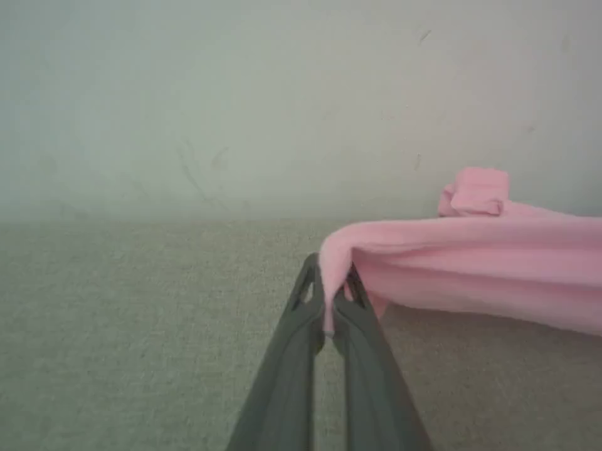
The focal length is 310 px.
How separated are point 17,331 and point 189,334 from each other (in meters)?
0.10

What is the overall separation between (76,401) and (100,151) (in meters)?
0.28

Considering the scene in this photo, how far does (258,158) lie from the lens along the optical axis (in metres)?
0.35

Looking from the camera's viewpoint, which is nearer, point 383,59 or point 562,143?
point 383,59

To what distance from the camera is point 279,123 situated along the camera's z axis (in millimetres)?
325

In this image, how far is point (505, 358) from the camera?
16.3cm

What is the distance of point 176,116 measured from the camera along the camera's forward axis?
0.33 m

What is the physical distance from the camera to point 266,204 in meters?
0.40

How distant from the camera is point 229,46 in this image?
0.28m

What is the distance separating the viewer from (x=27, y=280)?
226 millimetres

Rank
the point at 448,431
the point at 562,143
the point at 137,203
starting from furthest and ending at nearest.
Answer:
1. the point at 137,203
2. the point at 562,143
3. the point at 448,431

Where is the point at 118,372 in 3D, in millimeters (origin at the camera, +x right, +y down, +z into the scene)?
(-94, 76, 171)

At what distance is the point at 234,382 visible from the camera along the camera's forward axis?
0.536 ft

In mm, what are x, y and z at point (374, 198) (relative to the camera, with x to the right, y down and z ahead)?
(91, -34, 383)

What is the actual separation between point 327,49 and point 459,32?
0.12 metres

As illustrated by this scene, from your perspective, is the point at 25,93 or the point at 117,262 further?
the point at 25,93

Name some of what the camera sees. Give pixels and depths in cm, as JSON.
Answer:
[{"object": "pale wall", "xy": [191, 94], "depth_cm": 31.0}]

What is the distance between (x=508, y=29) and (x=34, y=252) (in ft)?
1.41
